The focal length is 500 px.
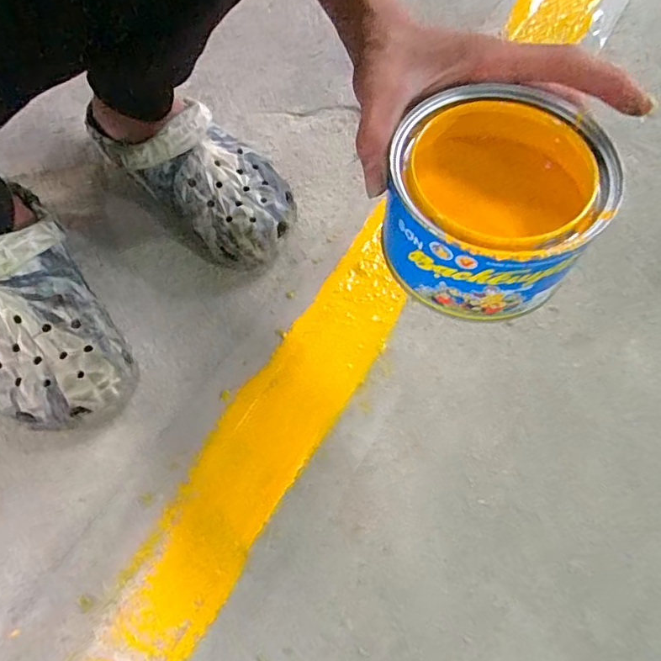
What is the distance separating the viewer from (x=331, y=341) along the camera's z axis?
45.5 centimetres

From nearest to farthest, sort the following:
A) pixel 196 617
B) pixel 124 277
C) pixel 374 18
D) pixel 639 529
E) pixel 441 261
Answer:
1. pixel 441 261
2. pixel 374 18
3. pixel 196 617
4. pixel 639 529
5. pixel 124 277

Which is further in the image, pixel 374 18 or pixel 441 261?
pixel 374 18

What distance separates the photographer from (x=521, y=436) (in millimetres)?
439

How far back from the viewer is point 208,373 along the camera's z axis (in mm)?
438

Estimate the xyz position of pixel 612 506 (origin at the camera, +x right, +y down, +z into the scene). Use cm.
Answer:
(22.8, 14.1, 42.2)

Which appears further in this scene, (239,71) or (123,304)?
(239,71)

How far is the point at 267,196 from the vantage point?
0.45m

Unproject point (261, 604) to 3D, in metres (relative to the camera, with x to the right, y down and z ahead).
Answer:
(-0.050, 0.194, 0.374)

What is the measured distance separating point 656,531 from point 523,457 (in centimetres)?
11.1

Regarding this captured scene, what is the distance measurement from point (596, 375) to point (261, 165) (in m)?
0.37

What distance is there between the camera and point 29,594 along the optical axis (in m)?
0.36

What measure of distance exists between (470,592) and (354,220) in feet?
1.10

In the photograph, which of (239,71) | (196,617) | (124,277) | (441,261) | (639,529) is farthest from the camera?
(239,71)

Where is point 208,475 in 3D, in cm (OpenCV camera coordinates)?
(-9.8, 11.4, 40.8)

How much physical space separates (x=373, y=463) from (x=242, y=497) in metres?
0.11

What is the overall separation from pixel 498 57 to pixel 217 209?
10.52 inches

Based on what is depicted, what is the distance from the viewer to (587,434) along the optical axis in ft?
1.46

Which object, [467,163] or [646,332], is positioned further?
[646,332]

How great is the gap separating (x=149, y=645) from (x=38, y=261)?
0.946 feet

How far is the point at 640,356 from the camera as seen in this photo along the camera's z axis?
47.0cm

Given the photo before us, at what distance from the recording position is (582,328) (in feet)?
1.56

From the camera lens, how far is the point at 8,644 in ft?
1.16
